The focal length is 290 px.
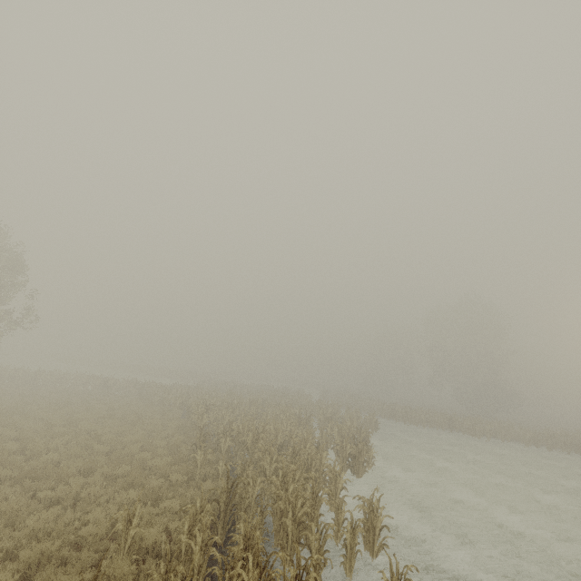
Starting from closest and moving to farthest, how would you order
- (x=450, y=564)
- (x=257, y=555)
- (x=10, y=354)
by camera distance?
(x=257, y=555)
(x=450, y=564)
(x=10, y=354)

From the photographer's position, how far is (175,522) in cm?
784

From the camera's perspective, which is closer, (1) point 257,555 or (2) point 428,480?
(1) point 257,555

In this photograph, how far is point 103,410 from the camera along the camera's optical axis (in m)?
21.0

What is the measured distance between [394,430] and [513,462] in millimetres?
9378

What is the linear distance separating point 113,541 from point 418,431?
29.3 m

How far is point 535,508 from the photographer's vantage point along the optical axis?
13656 mm

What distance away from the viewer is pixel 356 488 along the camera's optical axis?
43.7 feet

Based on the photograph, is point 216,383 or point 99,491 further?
point 216,383

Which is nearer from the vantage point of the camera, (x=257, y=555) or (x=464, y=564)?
(x=257, y=555)

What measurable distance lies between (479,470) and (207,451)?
1769cm

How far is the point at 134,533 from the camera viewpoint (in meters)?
6.45

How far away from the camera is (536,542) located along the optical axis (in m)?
10.6

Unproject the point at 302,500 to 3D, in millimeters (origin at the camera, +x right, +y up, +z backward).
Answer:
(328, -5629, -7781)

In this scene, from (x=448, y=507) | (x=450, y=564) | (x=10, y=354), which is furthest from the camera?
(x=10, y=354)

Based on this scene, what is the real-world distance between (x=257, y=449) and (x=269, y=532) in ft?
11.3

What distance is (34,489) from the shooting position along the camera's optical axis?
364 inches

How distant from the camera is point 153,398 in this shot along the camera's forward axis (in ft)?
82.9

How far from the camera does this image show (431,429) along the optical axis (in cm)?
3127
